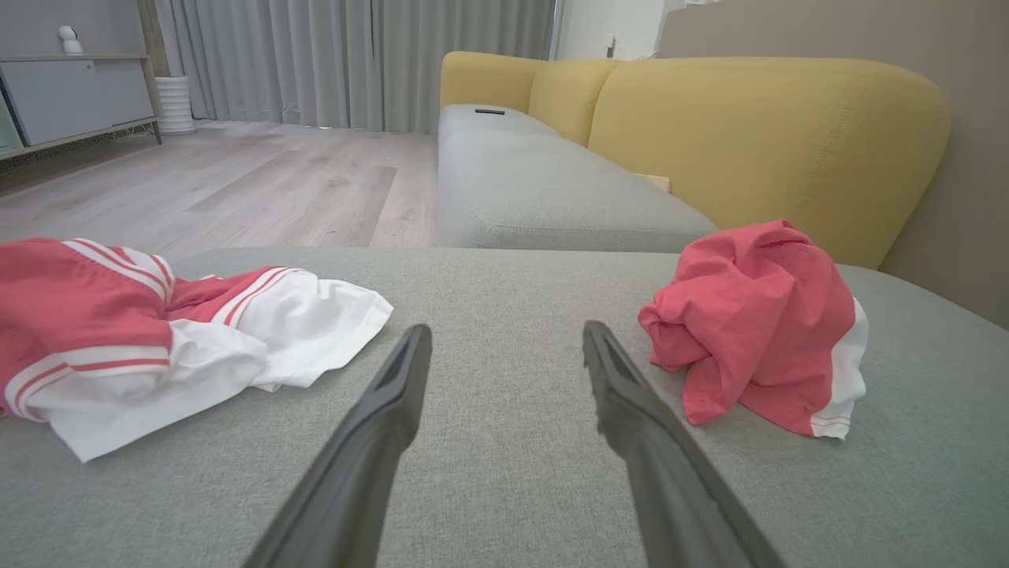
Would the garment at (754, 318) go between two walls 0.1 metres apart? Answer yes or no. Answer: No.
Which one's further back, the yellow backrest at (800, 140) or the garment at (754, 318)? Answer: The yellow backrest.
